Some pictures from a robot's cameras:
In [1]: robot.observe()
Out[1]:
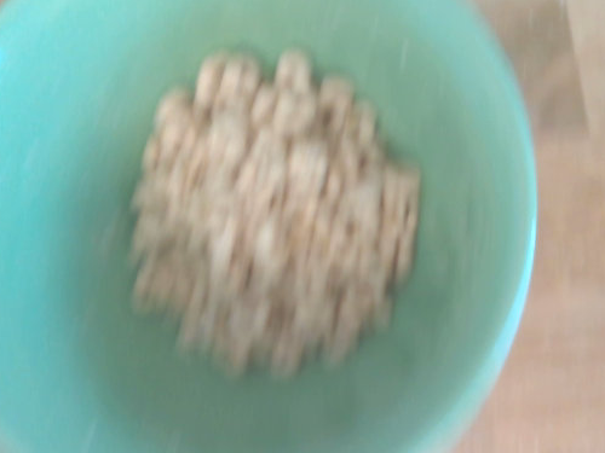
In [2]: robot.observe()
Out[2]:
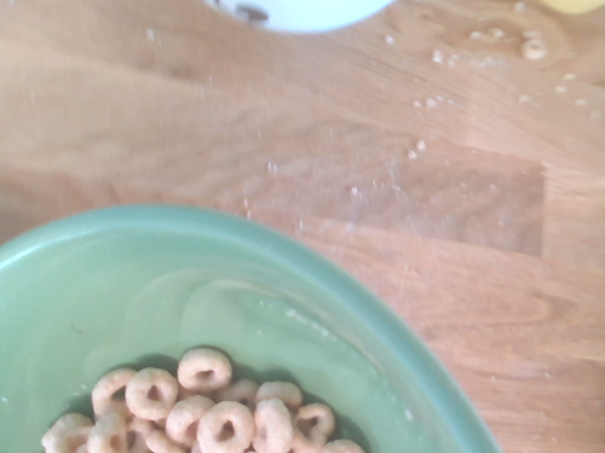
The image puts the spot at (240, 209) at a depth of 12.4 inches.
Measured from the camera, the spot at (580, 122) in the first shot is 10.2 inches away.
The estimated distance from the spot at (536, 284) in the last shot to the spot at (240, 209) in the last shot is 6.2 inches.
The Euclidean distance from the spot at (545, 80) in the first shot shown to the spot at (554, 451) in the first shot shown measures 5.0 inches.
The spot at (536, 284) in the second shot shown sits 14.4 inches from the camera.
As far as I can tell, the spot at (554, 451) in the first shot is 9.3 inches from the camera.
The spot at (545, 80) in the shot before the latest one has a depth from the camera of 10.3 inches.
